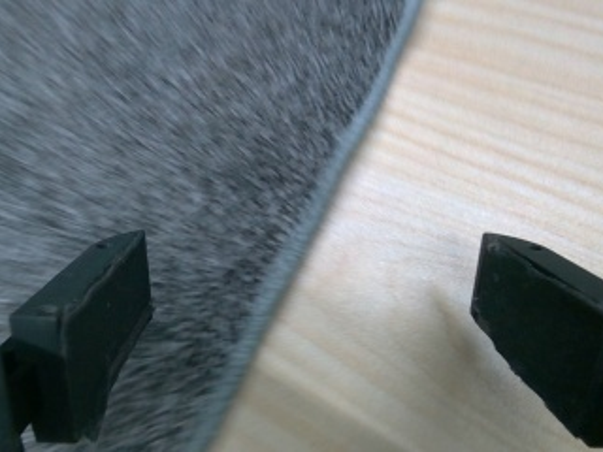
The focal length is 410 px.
I'd like to know how much farther point (481, 104) is than point (409, 245) from where the camera is. Reply in plain English. The front-to-back separation from point (409, 245) back to point (481, 104) is 0.8 inches.
Are the camera and point (255, 426) separated by more than 5.2 inches? No.
Which one is closer to the lens, point (575, 44) or point (458, 187), in this image? Reply in plain English. Between point (575, 44) and point (458, 187), the one closer to the camera is point (458, 187).
From where this photo was taken, how far away is point (598, 164)? Reply in plain English. Looking through the camera, point (598, 164) is about 5.2 inches away.
How long would a straight line from point (575, 44) to point (409, 245) be? Reply in plain English. distance from point (575, 44) to point (409, 245) is roughly 4.0 inches
i need the depth for point (436, 108)
Reply in plain English. Looking through the camera, point (436, 108) is about 5.5 inches away.
